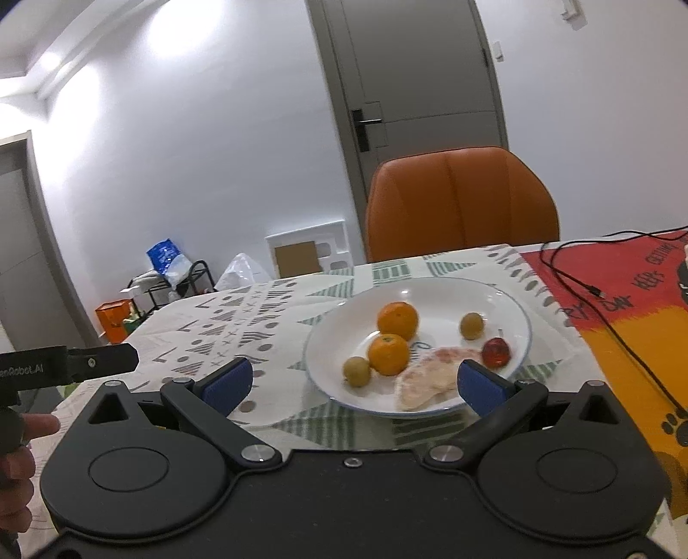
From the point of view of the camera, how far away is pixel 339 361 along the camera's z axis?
0.986ft

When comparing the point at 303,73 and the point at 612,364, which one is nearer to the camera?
the point at 612,364

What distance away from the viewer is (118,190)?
1721 mm

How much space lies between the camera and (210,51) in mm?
1347

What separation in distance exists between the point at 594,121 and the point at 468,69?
34.73 inches

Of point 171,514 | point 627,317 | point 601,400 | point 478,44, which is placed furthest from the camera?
point 478,44

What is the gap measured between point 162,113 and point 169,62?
0.337 m

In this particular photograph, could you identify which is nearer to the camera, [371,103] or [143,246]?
[371,103]

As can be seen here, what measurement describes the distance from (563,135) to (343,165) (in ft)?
3.572

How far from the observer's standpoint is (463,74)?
1334mm

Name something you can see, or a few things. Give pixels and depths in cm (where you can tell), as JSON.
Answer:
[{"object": "red-orange mat", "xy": [637, 301]}, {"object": "white plate", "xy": [507, 309], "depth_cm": 28.3}, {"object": "peeled pomelo segment", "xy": [430, 378], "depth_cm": 24.6}, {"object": "red fruit", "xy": [496, 351], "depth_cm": 23.5}, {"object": "black cable", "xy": [593, 290]}]

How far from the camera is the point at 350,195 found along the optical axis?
1.668 metres

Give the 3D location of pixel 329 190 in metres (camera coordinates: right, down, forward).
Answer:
(-0.129, -0.501, 1.666)

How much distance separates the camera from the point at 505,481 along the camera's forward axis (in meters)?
0.045

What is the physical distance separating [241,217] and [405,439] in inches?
69.43

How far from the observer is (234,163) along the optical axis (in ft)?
5.358

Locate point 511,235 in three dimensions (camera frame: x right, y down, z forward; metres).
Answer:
(0.383, -0.118, 0.708)

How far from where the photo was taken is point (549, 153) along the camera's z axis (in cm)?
106.6
